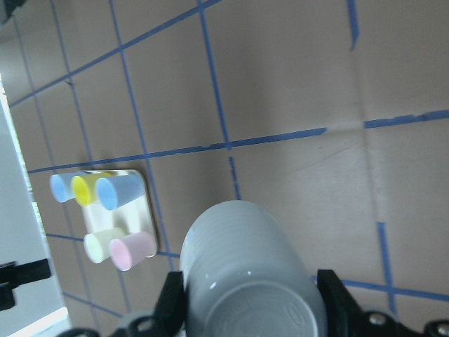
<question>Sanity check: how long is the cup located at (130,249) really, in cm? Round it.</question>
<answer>11 cm</answer>
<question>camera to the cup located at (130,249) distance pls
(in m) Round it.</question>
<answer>0.73 m</answer>
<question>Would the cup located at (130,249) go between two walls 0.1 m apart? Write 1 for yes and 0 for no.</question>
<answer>1</answer>
